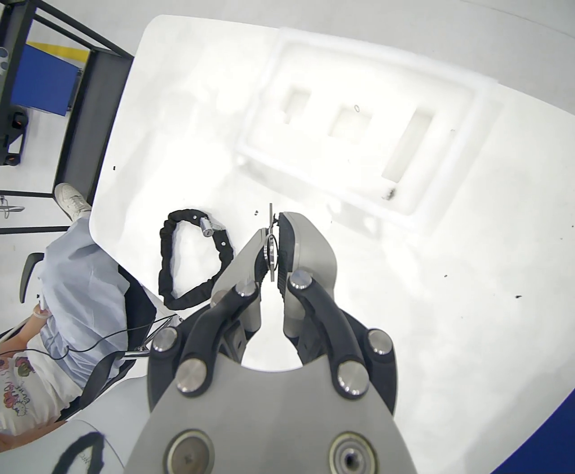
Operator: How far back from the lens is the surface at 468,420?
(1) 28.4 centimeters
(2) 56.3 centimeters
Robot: 1
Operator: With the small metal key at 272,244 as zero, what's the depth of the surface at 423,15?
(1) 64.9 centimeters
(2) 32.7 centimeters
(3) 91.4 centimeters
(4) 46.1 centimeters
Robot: 1
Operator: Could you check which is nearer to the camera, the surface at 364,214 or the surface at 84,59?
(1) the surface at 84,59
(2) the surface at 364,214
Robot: 2
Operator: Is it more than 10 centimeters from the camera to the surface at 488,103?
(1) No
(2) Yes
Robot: 2
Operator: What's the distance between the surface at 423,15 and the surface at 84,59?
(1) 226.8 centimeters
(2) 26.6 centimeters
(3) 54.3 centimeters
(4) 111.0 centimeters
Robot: 1
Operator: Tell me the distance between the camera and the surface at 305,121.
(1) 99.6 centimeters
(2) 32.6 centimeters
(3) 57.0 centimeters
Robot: 2
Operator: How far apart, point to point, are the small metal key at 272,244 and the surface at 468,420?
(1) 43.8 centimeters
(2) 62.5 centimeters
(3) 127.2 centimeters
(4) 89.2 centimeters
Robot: 1
